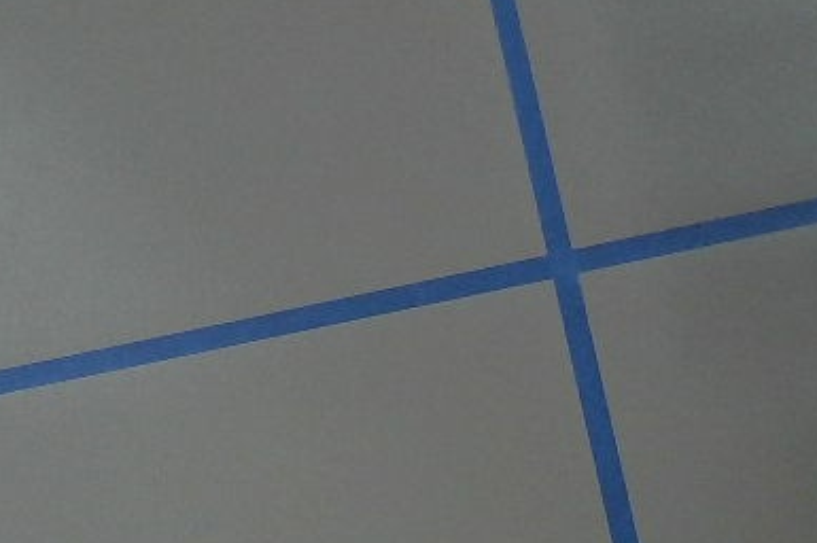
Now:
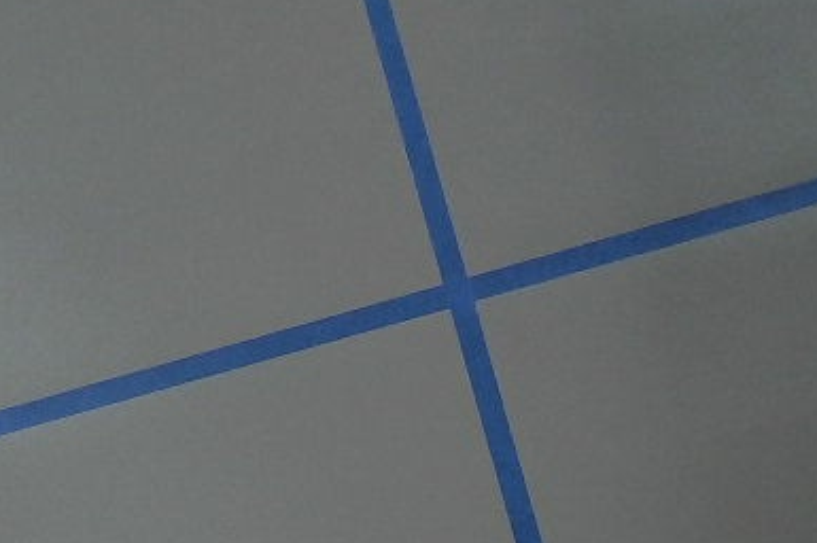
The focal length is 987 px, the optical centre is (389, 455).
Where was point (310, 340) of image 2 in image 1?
[413, 301]
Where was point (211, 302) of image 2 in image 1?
[317, 257]
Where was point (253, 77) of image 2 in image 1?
[373, 43]
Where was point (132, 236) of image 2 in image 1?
[244, 189]
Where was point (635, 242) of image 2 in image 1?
[739, 226]
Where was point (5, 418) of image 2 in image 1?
[108, 358]
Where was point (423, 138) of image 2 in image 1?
[536, 112]
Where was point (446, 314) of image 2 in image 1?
[549, 284]
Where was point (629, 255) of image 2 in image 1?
[732, 238]
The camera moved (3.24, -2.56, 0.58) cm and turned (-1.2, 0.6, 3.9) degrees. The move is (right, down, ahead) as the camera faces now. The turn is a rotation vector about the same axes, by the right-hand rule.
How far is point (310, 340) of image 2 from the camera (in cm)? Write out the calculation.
Same point in image 1: (413, 301)
Lens distortion: small
Corrected for the turn = (413, 301) rotated by (1.2, -0.6, -3.9) degrees = (391, 279)
Parallax in x = 391 − 310 = 81 px
Pixels from centre = 391 − 389 = 2 px
Depth = (focal length × move right − pixels from centre × move ahead) ÷ parallax = (987 × 3.24 − 2 × 0.58) ÷ 81 = (3197.88 − 1.16) ÷ 81 = 3196.72 ÷ 81 = 39.5 cm
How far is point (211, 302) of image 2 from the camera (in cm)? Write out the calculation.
Same point in image 1: (317, 257)
Lens distortion: small
Corrected for the turn = (317, 257) rotated by (1.2, -0.6, -3.9) degrees = (292, 241)
Parallax in x = 292 − 211 = 81 px
Pixels from centre = 292 − 389 = -97 px
Depth = (focal length × move right − pixels from centre × move ahead) ÷ parallax = (987 × 3.24 − (-97) × 0.58) ÷ 81 = (3197.88 − (-56.26)) ÷ 81 = 3254.14 ÷ 81 = 40.2 cm
